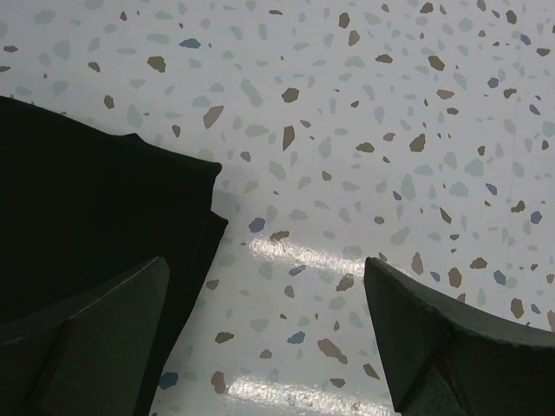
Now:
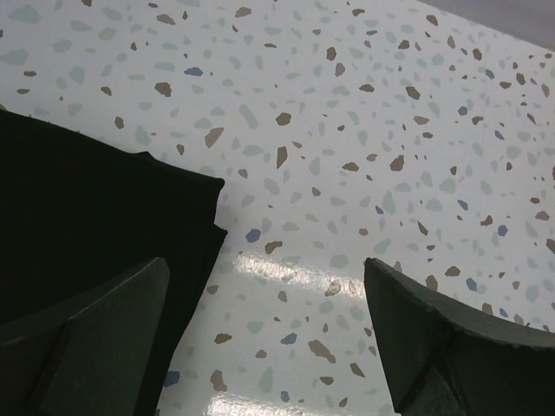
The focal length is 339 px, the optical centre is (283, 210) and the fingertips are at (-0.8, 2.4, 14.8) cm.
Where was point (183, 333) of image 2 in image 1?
[180, 331]
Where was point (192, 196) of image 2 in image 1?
[186, 183]
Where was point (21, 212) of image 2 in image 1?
out of view
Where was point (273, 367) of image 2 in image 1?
[279, 368]
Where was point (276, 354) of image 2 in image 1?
[282, 354]
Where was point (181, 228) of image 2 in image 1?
[174, 219]
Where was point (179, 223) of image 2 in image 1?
[171, 213]
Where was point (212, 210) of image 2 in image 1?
[208, 198]
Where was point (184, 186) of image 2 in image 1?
[176, 172]
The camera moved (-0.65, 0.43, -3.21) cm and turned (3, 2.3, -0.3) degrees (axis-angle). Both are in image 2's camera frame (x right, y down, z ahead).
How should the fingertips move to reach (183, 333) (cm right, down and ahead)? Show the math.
In image 1: (180, 331)
Lens distortion: small
Corrected for the turn = (180, 331) rotated by (-3, -2.3, 0.3) degrees = (162, 353)
Shift in x = 162 - 183 = -21 px
Pixels from centre = 162 - 283 = -121 px
Depth = (focal length * move right - pixels from centre * move ahead) / shift = (339 * (-0.65) - (-121) * (-3.21)) / (-21) = (-220.35 - 388.41) / (-21) = -608.76 / (-21) = 29.0 cm
Right of the camera = (x - centre x) * depth / focal length = (183 - 283) * 29.0 / 339 = -8.6 cm
Down from the camera = (y - centre y) * depth / focal length = (333 - 210) * 29.0 / 339 = 10.5 cm
Offset = (right, down, depth) - fingertips = (-8.6, 10.5, 29.0) - (-0.8, 2.4, 14.8) = (-7.8, 8.1, 14.2) cm
Would closing now pinch that exact spot? no
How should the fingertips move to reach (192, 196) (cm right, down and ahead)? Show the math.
In image 1: (186, 183)
Lens distortion: small
Corrected for the turn = (186, 183) rotated by (-3, -2.3, 0.3) degrees = (171, 200)
Shift in x = 171 - 192 = -21 px
Pixels from centre = 171 - 283 = -112 px
Depth = (focal length * move right - pixels from centre * move ahead) / shift = (339 * (-0.65) - (-112) * (-3.21)) / (-21) = (-220.35 - 359.52) / (-21) = -579.87 / (-21) = 27.6 cm
Right of the camera = (x - centre x) * depth / focal length = (192 - 283) * 27.6 / 339 = -7.4 cm
Down from the camera = (y - centre y) * depth / focal length = (196 - 210) * 27.6 / 339 = -1.1 cm
Offset = (right, down, depth) - fingertips = (-7.4, -1.1, 27.6) - (-0.8, 2.4, 14.8) = (-6.6, -3.5, 12.8) cm
Would closing now pinch that exact spot? no
